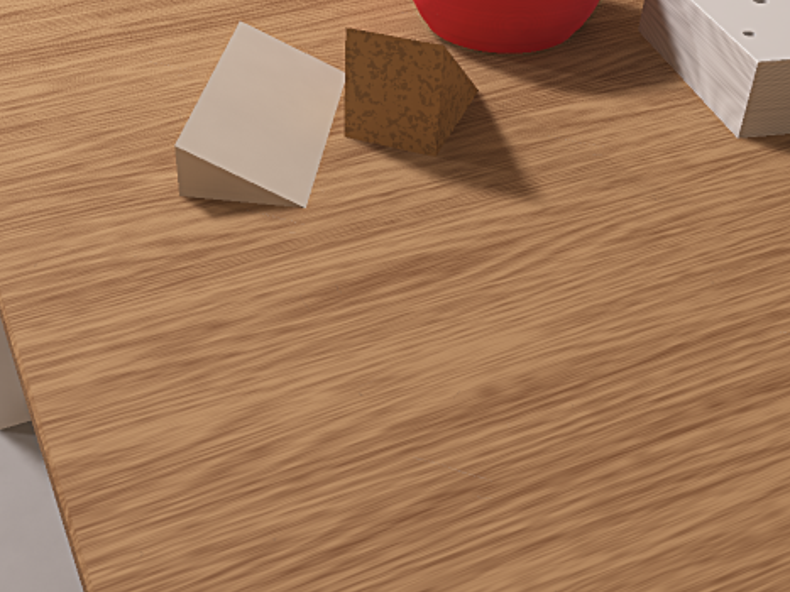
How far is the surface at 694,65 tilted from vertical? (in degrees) 0
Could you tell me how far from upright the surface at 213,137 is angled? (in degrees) 65
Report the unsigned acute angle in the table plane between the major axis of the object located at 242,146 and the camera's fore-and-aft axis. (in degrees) 4
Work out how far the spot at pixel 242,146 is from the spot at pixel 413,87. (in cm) 9.2
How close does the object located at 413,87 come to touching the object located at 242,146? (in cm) 0.9
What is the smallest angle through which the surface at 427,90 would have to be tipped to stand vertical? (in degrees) 0
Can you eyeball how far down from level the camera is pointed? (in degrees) 40
